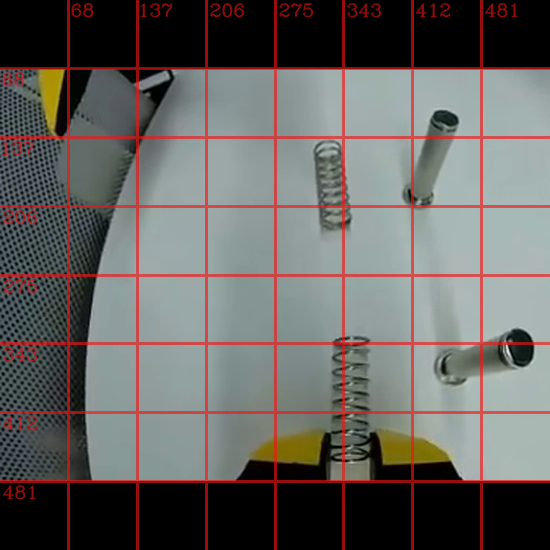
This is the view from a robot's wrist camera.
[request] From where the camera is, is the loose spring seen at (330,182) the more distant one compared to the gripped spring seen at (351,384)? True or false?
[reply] True
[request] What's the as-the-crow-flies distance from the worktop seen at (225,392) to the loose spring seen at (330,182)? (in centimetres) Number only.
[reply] 11.9
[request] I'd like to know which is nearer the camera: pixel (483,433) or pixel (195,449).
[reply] pixel (483,433)
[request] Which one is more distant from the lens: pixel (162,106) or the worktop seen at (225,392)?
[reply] pixel (162,106)
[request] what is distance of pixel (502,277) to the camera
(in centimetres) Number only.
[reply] 12.7
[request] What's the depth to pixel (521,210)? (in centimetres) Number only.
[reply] 13.9
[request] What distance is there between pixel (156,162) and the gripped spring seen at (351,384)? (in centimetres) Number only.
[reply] 19.2
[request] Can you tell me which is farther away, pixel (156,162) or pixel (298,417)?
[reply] pixel (156,162)
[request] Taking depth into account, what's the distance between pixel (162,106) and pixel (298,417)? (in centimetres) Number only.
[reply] 26.5
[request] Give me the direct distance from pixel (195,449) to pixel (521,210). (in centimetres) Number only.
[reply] 21.9
